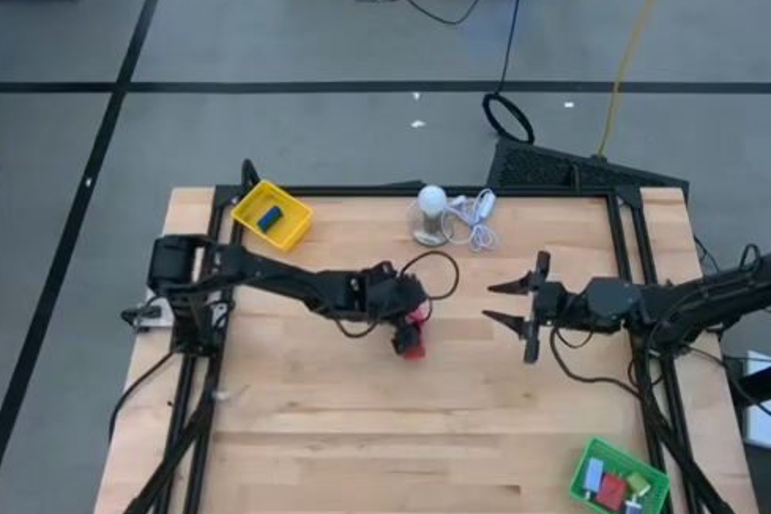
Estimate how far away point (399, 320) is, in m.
0.976
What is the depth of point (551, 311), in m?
0.733
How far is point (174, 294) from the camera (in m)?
0.692
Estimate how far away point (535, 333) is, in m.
0.798
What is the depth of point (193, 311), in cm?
82.0
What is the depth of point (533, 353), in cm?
76.2
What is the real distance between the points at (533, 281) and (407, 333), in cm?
26.4
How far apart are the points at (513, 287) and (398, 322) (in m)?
0.251
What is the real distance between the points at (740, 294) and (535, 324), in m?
0.291
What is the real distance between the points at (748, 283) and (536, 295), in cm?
29.6
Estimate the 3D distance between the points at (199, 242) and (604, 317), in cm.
59.6
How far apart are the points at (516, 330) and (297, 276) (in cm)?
36.1
